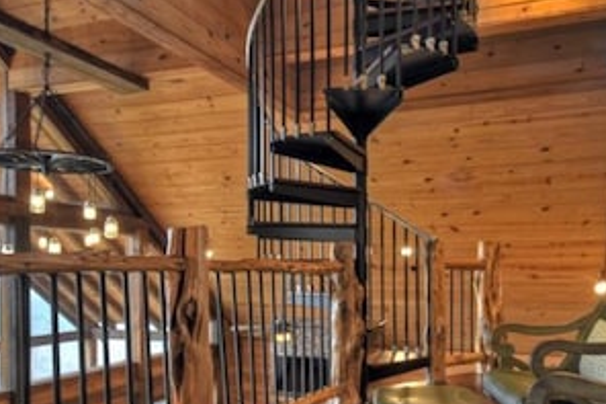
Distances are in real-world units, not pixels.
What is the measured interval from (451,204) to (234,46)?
8.76 ft

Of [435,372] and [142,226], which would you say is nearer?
[435,372]

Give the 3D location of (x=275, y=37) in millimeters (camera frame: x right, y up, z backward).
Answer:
(-180, 1106, -4038)

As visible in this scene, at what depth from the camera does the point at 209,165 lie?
638cm

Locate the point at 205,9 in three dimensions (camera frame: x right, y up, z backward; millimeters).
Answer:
(-640, 1269, -3966)

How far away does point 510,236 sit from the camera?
5569 mm

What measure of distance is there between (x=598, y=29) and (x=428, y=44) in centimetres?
174

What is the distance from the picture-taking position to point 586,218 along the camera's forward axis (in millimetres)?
5199

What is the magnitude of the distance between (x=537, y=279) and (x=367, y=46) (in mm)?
3488

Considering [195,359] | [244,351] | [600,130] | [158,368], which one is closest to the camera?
[195,359]

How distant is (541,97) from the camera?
15.2 feet

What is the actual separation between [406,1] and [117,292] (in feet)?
20.5

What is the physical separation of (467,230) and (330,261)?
2.74m

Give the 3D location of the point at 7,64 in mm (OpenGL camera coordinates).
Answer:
(-2731, 1245, -5512)

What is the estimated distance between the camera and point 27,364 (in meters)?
1.64

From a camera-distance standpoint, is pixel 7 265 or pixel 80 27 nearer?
pixel 7 265

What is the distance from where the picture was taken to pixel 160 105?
5.95 m

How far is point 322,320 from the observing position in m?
6.20

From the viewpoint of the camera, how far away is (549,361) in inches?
187

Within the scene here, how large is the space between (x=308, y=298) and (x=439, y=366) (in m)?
1.81

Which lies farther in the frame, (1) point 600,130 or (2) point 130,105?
(2) point 130,105

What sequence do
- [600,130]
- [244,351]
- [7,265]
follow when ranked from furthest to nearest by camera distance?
[244,351] → [600,130] → [7,265]

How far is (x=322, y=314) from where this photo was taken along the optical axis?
6.18 m
